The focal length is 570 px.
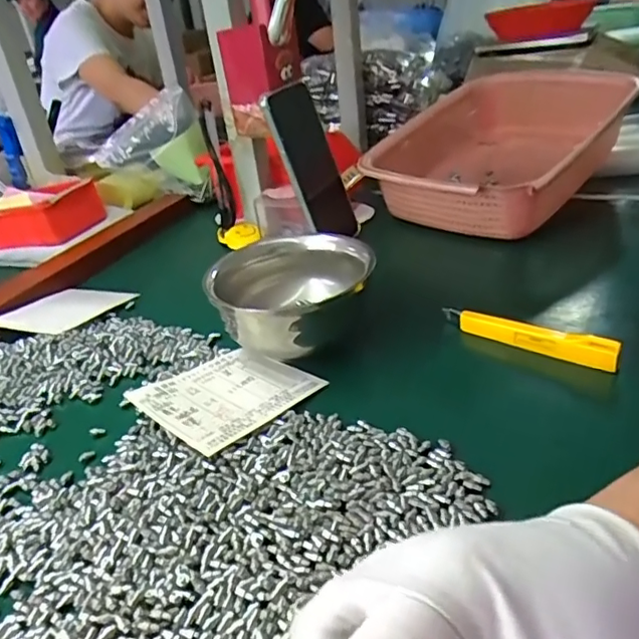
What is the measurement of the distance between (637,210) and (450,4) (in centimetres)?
115.8

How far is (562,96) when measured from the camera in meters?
0.691

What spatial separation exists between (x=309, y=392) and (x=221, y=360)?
8.3cm

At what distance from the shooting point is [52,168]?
74.8 cm

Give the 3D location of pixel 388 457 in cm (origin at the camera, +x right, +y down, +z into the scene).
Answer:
(4.0, 8.0, 33.3)

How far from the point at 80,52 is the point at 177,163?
2.448ft

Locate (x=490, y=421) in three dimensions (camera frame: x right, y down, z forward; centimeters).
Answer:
(13.9, 8.3, 46.5)

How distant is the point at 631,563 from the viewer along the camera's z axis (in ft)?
0.565

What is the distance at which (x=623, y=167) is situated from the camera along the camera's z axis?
0.678 m

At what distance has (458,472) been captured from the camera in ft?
1.042

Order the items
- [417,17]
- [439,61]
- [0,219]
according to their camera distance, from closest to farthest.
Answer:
1. [0,219]
2. [439,61]
3. [417,17]

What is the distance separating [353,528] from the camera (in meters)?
0.294

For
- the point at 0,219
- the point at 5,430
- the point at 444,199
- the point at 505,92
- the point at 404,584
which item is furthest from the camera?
the point at 505,92

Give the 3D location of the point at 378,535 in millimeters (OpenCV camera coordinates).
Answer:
(30, 109, 290)

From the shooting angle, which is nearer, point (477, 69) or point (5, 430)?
point (5, 430)

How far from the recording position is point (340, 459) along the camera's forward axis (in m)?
0.334

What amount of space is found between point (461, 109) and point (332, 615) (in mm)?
767

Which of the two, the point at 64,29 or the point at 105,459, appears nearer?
the point at 105,459

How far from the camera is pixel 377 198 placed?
2.248 ft

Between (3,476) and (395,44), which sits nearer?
(3,476)

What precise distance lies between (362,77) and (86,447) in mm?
666

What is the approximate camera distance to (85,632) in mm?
258

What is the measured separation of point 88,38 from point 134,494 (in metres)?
1.253
